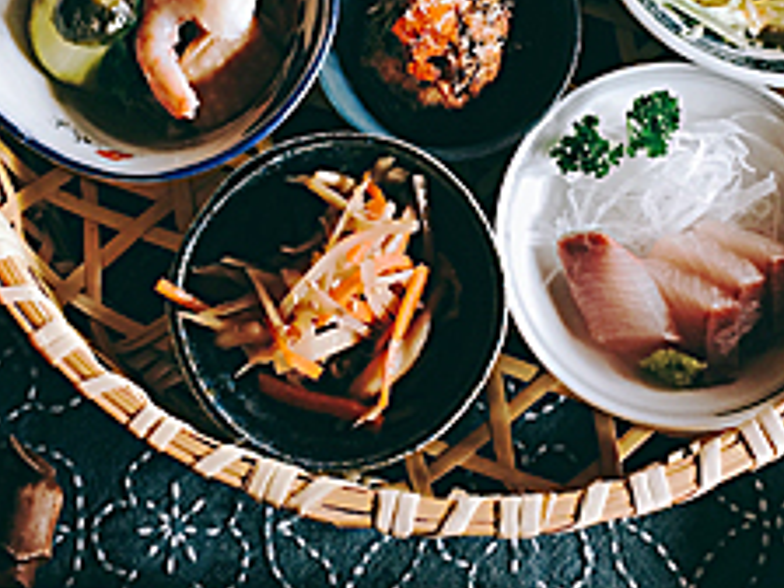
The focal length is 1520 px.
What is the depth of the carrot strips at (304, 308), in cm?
37.9
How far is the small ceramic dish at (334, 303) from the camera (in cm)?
38.0
